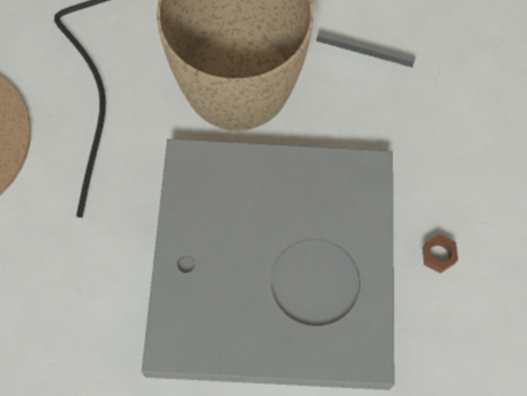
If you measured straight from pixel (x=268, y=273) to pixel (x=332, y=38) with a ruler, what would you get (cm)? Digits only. 14.3
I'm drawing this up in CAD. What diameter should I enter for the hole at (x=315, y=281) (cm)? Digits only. 4.3
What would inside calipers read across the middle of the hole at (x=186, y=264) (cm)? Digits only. 0.9
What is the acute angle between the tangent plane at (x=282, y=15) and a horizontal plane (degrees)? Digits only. 83
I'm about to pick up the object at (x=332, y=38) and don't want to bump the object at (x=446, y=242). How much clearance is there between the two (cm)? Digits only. 9.9
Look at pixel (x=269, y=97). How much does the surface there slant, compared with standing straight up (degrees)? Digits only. 6
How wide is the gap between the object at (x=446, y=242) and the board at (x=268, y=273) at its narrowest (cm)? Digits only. 1.7
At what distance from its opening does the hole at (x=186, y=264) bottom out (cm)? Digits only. 0.4
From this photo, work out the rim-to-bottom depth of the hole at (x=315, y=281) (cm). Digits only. 0.4
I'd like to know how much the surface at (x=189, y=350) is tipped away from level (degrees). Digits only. 0
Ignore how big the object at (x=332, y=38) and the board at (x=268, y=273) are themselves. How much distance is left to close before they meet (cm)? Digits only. 5.9
